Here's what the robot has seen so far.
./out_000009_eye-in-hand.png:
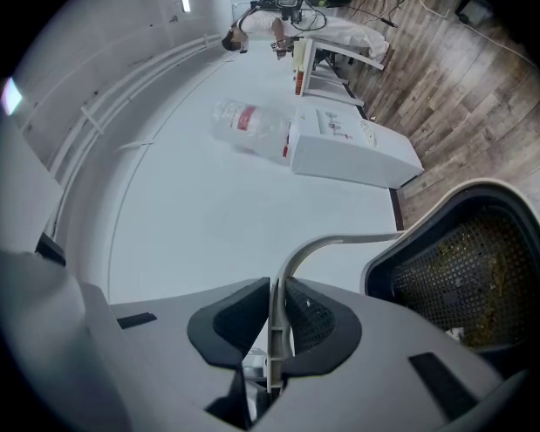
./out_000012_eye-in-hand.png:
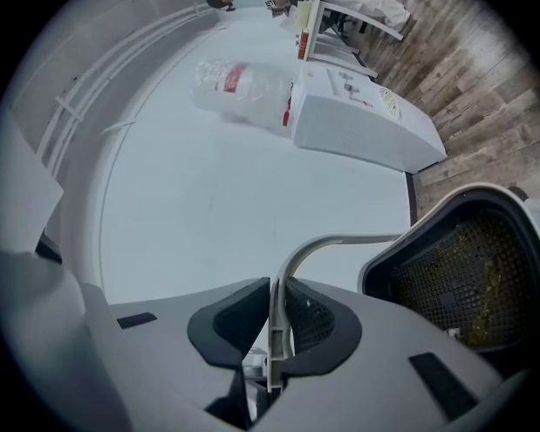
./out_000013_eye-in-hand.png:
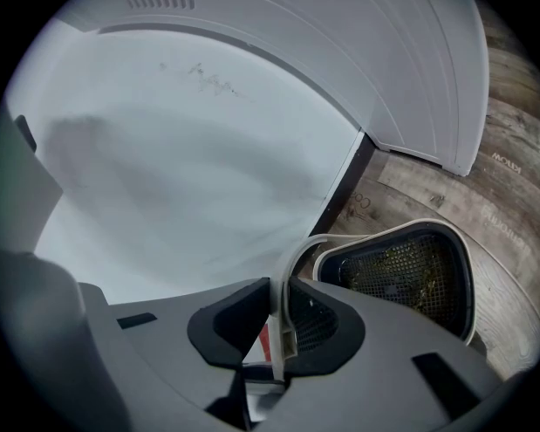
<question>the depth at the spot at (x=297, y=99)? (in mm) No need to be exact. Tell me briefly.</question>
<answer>Looks like 215 mm.</answer>
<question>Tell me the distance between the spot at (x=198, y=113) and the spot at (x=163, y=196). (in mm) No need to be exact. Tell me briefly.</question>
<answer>About 178 mm.</answer>
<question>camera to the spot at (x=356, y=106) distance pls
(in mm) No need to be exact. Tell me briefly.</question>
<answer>Roughly 192 mm from the viewpoint.</answer>
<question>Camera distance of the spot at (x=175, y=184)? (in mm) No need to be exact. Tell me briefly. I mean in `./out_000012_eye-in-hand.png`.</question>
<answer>I'd estimate 563 mm.</answer>
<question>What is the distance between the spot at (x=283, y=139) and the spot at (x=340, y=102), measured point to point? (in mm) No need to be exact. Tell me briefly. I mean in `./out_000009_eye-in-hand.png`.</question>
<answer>It's about 1129 mm.</answer>
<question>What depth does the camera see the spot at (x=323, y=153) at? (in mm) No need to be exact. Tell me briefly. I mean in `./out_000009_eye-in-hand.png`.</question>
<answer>574 mm from the camera.</answer>
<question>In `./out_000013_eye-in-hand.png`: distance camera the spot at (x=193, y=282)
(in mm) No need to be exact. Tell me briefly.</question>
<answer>The camera is 399 mm from the spot at (x=193, y=282).</answer>
